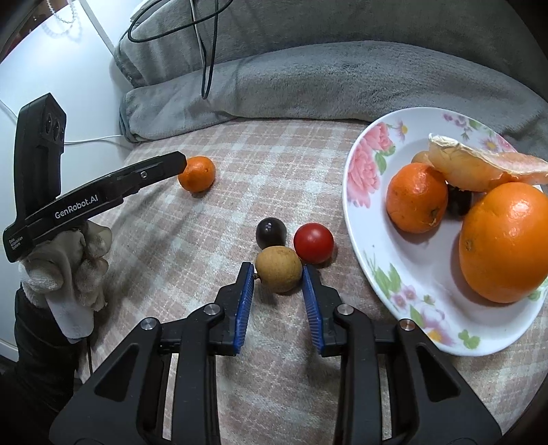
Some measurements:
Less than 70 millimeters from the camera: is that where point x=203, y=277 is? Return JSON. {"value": false}
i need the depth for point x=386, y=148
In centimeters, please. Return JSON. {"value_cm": 12.8}
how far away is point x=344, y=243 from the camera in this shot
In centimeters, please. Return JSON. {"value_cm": 13.1}
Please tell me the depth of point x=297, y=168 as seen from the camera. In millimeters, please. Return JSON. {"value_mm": 175}
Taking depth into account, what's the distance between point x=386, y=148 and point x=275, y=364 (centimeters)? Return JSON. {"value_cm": 15.8}
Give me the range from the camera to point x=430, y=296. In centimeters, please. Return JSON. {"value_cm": 8.0}
